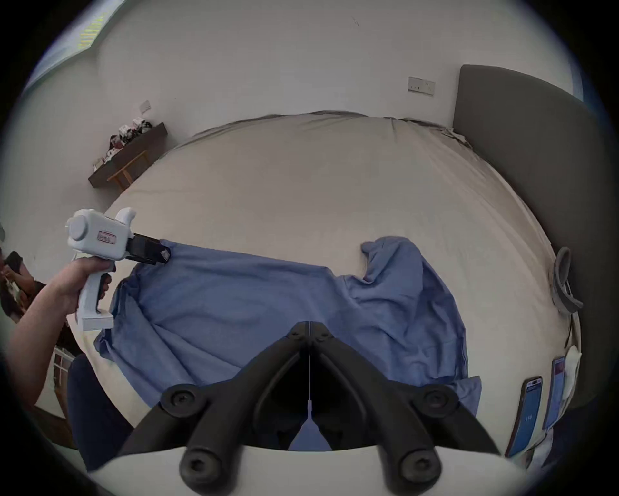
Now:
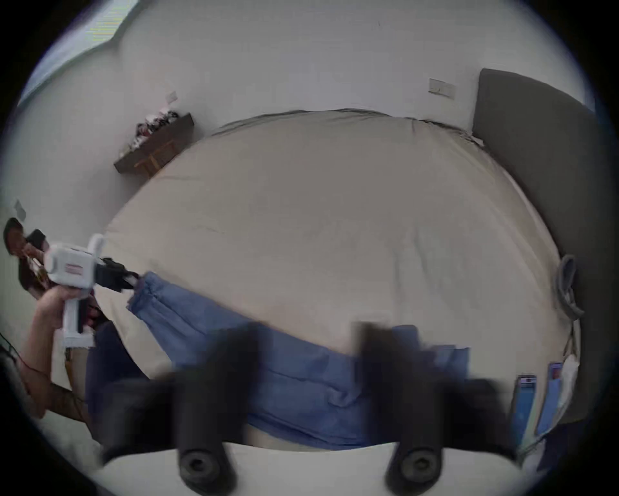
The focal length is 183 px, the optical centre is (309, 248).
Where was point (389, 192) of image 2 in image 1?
[376, 197]
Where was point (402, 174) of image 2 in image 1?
[388, 175]
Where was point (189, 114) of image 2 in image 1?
[162, 124]
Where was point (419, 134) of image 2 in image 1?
[402, 133]
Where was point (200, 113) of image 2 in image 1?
[173, 122]
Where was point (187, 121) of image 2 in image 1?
[160, 131]
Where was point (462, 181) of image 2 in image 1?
[452, 179]
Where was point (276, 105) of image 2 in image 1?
[250, 111]
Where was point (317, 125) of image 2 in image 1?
[293, 129]
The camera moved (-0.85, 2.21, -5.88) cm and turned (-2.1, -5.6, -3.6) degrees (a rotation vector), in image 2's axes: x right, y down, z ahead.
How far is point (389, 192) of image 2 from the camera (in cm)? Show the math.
Same point in image 1: (376, 197)
Lens distortion: too large to triangulate
Estimated depth ≈ 41.6 cm
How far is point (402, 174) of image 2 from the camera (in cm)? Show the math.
Same point in image 1: (388, 175)
Lens distortion: too large to triangulate
Estimated depth ≈ 46.1 cm
